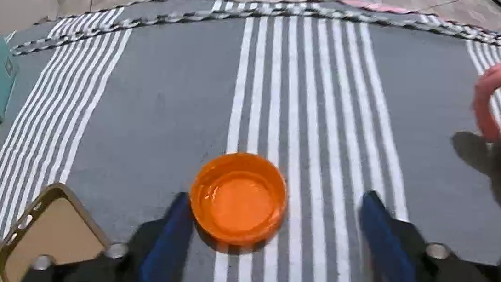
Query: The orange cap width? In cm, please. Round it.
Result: approximately 4 cm
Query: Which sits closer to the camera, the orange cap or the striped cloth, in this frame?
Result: the orange cap
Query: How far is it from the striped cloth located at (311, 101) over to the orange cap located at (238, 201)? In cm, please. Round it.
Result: approximately 7 cm
